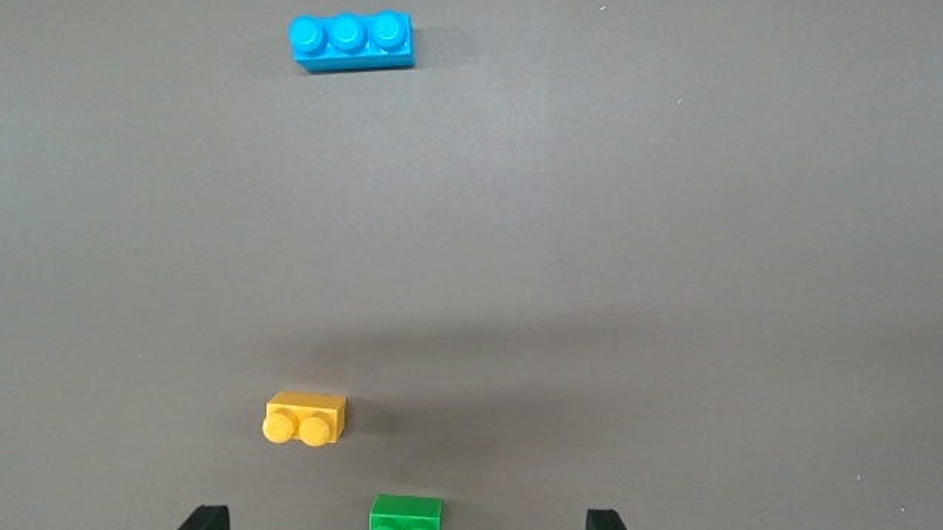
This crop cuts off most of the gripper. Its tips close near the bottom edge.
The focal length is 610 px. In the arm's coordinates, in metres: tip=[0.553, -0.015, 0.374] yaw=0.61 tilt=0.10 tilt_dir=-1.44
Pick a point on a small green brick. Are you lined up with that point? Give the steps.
Small green brick: pixel (401, 521)
Going straight down, the gripper lands at: (456, 291)
Gap right in the picture ~ -0.051 m
Gap up in the picture ~ -0.199 m
Picture right, in the arm's axes = (cos(yaw), sin(yaw)) = (cos(0.61), sin(0.61)) = (0.820, 0.573)
Picture up, in the arm's axes = (-sin(yaw), cos(yaw)) = (-0.573, 0.820)
Move = gap right * picture right + gap up * picture up = -0.051 * (0.820, 0.573) + (-0.199) * (-0.573, 0.820) = (0.072, -0.192) m
Target = tip + move = (0.553, -0.015) + (0.072, -0.192) = (0.625, -0.207) m
Distance to move = sqrt(0.072**2 + (-0.192)**2) = 0.205 m
Lined up (within 0.02 m)? 0.205 >= 0.02, so no
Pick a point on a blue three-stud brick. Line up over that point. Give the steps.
Blue three-stud brick: pixel (345, 42)
Going straight down, the gripper lands at: (456, 291)
Gap right in the picture ~ -0.080 m
Gap up in the picture ~ 0.202 m
Picture right, in the arm's axes = (cos(yaw), sin(yaw)) = (cos(0.61), sin(0.61)) = (0.820, 0.573)
Picture up, in the arm's axes = (-sin(yaw), cos(yaw)) = (-0.573, 0.820)
Move = gap right * picture right + gap up * picture up = -0.080 * (0.820, 0.573) + 0.202 * (-0.573, 0.820) = (-0.181, 0.120) m
Target = tip + move = (0.553, -0.015) + (-0.181, 0.120) = (0.372, 0.105) m
Distance to move = sqrt((-0.181)**2 + 0.120**2) = 0.217 m
Already lined up (within 0.02 m)? 0.217 >= 0.02, so no
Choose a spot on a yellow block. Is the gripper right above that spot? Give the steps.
Yellow block: pixel (307, 416)
Going straight down, the gripper lands at: (456, 291)
Gap right in the picture ~ -0.127 m
Gap up in the picture ~ -0.100 m
Picture right, in the arm's axes = (cos(yaw), sin(yaw)) = (cos(0.61), sin(0.61)) = (0.820, 0.573)
Picture up, in the arm's axes = (-sin(yaw), cos(yaw)) = (-0.573, 0.820)
Move = gap right * picture right + gap up * picture up = -0.127 * (0.820, 0.573) + (-0.100) * (-0.573, 0.820) = (-0.047, -0.155) m
Target = tip + move = (0.553, -0.015) + (-0.047, -0.155) = (0.506, -0.170) m
Distance to move = sqrt((-0.047)**2 + (-0.155)**2) = 0.162 m
Lined up (within 0.02 m)? 0.162 >= 0.02, so no
